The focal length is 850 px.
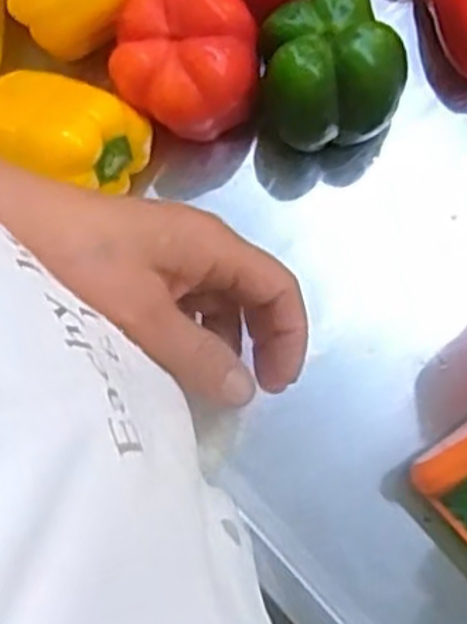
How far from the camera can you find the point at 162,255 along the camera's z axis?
1.109ft

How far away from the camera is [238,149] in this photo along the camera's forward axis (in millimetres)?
531

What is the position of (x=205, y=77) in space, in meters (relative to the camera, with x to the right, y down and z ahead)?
(-0.015, -0.126, 0.451)

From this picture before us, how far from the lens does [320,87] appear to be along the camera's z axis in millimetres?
447

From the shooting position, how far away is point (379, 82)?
17.64 inches

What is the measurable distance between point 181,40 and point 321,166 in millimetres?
117

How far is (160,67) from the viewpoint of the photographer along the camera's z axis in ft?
1.503

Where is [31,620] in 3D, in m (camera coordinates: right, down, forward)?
(-0.040, 0.061, 0.180)

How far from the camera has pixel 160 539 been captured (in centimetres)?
22.2

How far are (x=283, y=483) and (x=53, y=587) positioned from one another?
0.314 meters

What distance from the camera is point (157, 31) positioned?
462 millimetres

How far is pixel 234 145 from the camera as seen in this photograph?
52.8cm

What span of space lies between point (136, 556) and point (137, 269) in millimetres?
145

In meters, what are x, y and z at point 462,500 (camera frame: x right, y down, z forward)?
(0.120, 0.098, 0.452)

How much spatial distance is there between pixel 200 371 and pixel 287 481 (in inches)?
6.89

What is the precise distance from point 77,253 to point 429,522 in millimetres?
261

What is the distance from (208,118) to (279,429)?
0.599 ft

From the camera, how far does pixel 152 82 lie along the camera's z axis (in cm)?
46.2
